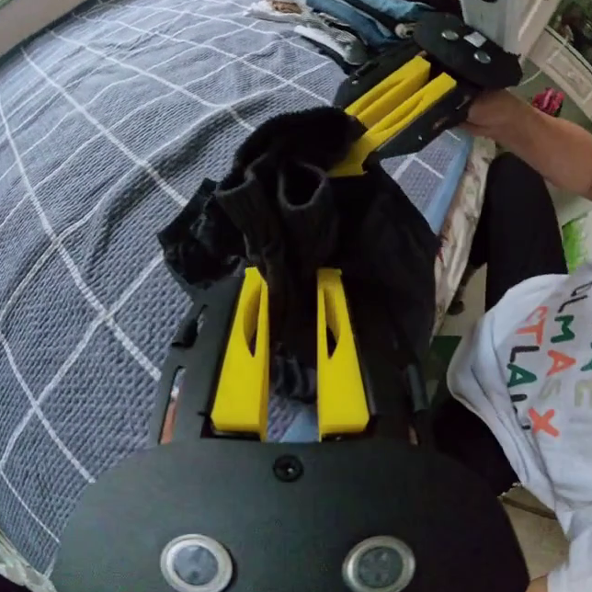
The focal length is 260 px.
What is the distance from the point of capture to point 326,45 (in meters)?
0.46

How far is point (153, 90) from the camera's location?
0.39m

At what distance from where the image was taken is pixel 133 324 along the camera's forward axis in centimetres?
27.1

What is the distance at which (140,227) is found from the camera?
308 millimetres

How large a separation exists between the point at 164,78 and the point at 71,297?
0.51 m

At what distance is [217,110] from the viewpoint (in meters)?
0.36

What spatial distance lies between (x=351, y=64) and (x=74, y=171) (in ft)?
2.08

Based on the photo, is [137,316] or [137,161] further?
[137,161]

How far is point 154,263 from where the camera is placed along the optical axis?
29.5 centimetres

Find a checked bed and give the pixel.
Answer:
[60, 170]

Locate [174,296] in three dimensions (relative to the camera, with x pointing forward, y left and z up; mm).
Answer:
(287, 144, -3)

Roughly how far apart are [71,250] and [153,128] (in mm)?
261

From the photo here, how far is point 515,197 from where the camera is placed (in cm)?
38.9

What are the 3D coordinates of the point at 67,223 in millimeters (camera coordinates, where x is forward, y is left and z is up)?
(281, 341, 97)

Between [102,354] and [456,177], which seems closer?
[102,354]

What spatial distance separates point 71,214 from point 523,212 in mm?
807

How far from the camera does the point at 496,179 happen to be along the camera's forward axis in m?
0.43
